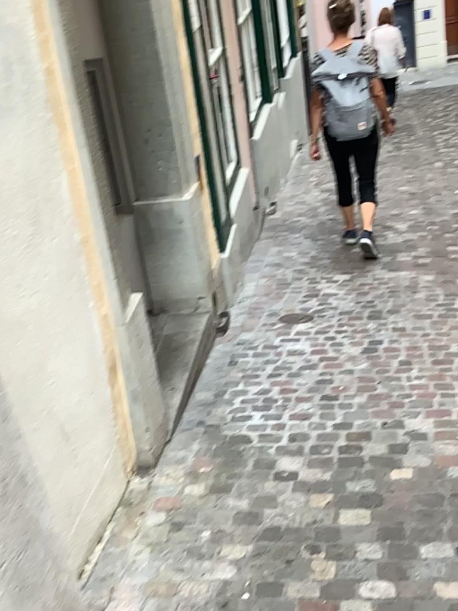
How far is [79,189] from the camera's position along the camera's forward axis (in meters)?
2.83

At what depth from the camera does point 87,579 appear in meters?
2.63

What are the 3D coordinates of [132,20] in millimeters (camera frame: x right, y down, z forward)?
(-426, -1256, 4357)

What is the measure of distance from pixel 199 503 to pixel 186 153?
78.7 inches

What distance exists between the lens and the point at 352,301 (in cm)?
500

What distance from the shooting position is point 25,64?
2549mm

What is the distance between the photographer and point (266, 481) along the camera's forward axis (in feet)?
10.4

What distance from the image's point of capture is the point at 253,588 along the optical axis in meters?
2.54

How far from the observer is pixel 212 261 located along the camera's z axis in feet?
15.8

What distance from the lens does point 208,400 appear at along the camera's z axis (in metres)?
3.90

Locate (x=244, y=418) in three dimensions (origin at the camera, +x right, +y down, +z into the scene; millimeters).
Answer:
(61, 438, 3684)

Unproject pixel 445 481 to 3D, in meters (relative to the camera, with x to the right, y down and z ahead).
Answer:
(0.71, 0.57, 3.06)

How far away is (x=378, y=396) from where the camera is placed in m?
3.79
